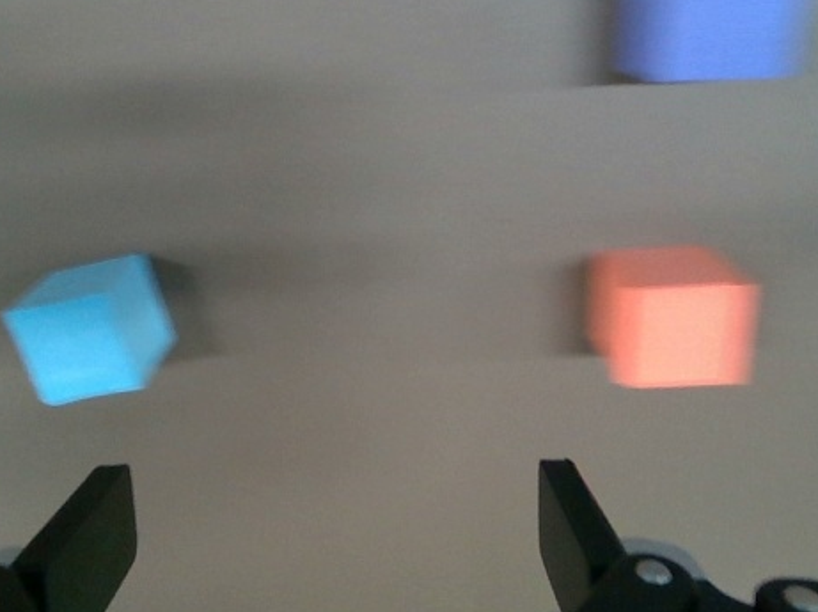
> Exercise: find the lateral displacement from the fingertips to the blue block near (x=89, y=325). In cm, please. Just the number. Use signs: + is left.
+14.6
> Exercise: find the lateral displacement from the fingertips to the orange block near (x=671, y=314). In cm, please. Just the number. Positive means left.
-16.7
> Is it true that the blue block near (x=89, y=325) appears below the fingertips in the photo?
no
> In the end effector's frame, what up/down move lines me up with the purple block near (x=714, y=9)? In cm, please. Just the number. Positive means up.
+14.0
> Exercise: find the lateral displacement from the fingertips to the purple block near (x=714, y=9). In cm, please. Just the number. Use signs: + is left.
-16.4
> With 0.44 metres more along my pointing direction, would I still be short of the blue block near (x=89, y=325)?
no
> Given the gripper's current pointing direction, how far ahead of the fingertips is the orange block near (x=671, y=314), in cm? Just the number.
20.0
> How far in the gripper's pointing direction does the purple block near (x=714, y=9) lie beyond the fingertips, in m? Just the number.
0.165
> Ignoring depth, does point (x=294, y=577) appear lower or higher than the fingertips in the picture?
lower
